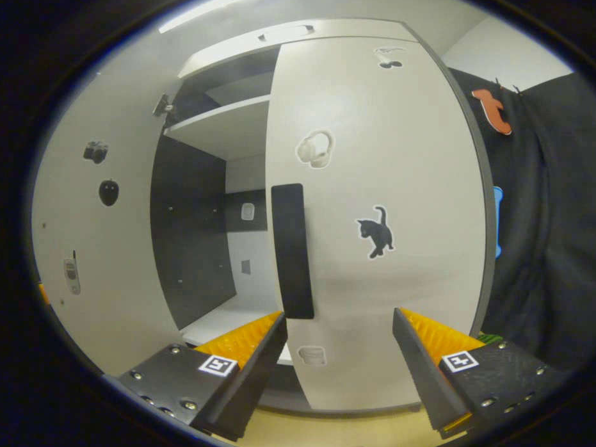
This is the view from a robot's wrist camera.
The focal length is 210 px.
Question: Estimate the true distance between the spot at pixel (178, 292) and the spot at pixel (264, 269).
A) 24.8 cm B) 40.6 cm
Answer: A) 24.8 cm

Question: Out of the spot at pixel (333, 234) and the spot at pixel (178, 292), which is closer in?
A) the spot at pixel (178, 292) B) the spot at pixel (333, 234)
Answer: B) the spot at pixel (333, 234)

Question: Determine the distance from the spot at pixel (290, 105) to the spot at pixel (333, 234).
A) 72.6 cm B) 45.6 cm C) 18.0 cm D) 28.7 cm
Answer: C) 18.0 cm

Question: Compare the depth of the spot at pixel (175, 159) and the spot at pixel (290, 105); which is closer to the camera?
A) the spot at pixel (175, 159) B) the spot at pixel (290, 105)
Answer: B) the spot at pixel (290, 105)

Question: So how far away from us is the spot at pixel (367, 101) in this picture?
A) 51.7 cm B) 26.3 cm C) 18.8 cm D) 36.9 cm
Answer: C) 18.8 cm

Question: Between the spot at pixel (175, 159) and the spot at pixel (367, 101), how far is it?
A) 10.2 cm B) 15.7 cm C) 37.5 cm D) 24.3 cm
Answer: C) 37.5 cm

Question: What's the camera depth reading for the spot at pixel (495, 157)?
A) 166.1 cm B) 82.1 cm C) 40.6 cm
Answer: C) 40.6 cm

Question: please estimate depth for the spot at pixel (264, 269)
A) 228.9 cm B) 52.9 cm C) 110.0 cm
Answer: B) 52.9 cm

